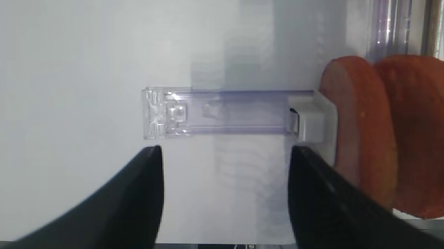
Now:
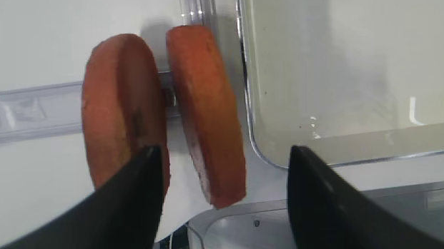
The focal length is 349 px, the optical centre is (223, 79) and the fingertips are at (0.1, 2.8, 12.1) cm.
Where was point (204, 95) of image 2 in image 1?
out of view
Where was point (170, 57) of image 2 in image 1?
[396, 81]
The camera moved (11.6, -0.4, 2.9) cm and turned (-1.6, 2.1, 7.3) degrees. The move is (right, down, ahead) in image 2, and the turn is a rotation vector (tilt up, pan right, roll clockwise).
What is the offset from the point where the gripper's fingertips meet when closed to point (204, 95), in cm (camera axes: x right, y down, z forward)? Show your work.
Match in image 1: out of view, so can't triangulate
Depth by eye ≈ 13.9 cm
Right of the camera = (x - centre x) * depth / focal length = (204 - 223) * 13.9 / 349 = -0.8 cm
Down from the camera = (y - centre y) * depth / focal length = (95 - 79) * 13.9 / 349 = 0.6 cm
From the fingertips = (right, down, depth) - fingertips = (-0.8, 0.6, 13.9) - (0.1, 2.8, 12.1) = (-0.9, -2.2, 1.8) cm
Would closing now pinch that exact spot? no
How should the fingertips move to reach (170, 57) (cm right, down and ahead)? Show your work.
Match in image 1: (396, 81)
Lens distortion: small
Corrected for the turn = (396, 81) rotated by (1.6, -2.1, -7.3) degrees = (379, 50)
Disparity in x = 379 - 170 = 209 px
Pixels from centre = 379 - 223 = 156 px
Depth = (focal length * move right - pixels from centre * move ahead) / disparity = (349 * 11.6 - 156 * 2.9) / 209 = (4048.4 - 452.4) / 209 = 3596 / 209 = 17.2 cm
Right of the camera = (x - centre x) * depth / focal length = (170 - 223) * 17.2 / 349 = -2.6 cm
Down from the camera = (y - centre y) * depth / focal length = (57 - 79) * 17.2 / 349 = -1.1 cm
From the fingertips = (right, down, depth) - fingertips = (-2.6, -1.1, 17.2) - (0.1, 2.8, 12.1) = (-2.7, -3.9, 5.1) cm
Would closing now pinch that exact spot? no
